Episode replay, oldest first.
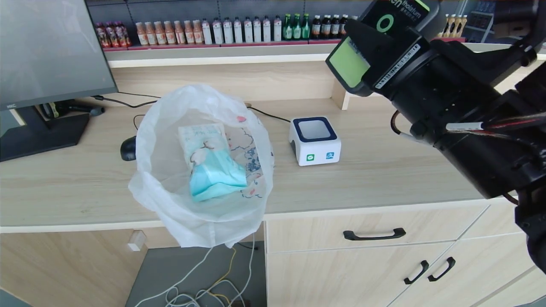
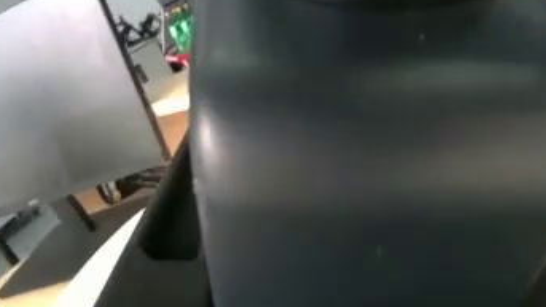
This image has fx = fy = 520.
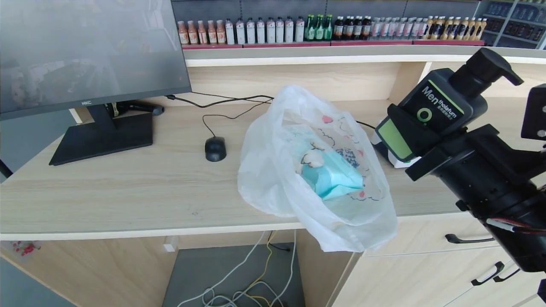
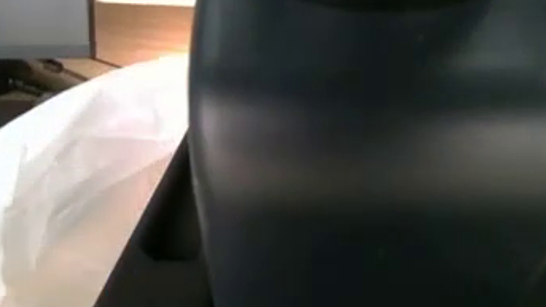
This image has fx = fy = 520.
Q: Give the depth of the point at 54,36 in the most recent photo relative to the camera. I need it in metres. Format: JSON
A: {"answer_m": 0.56}
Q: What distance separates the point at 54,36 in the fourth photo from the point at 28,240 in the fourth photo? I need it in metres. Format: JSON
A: {"answer_m": 0.37}
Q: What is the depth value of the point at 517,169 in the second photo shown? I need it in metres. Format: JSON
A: {"answer_m": 0.05}
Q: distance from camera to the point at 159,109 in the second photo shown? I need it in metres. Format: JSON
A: {"answer_m": 0.71}
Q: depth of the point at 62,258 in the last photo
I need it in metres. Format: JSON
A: {"answer_m": 0.27}
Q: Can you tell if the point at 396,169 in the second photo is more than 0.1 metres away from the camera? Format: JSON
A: {"answer": false}
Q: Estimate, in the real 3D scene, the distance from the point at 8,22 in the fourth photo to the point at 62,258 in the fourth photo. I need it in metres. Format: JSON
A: {"answer_m": 0.38}
